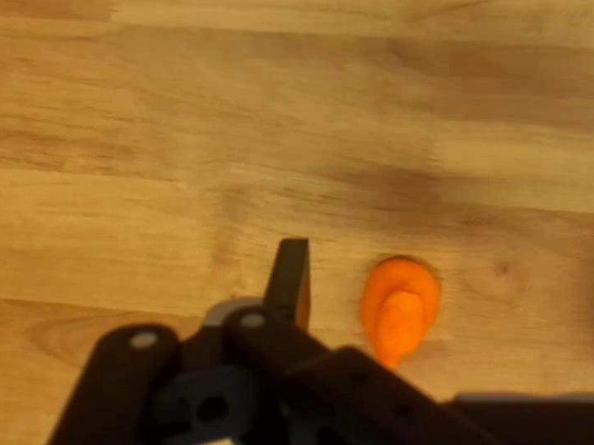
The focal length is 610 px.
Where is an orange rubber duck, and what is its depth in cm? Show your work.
Pixel: (401, 293)
Opposite edges: (362, 300), (432, 324)
Apparent size = sqrt((432 - 362)^2 + (324 - 300)^2) = 74 px
True size: about 3.5 cm
Depth = focal length * true size / apparent size = 610 * 3.5 / 74 = 28.9 cm
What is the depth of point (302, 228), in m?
0.31
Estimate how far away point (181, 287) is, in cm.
33.0
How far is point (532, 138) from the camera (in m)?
0.28
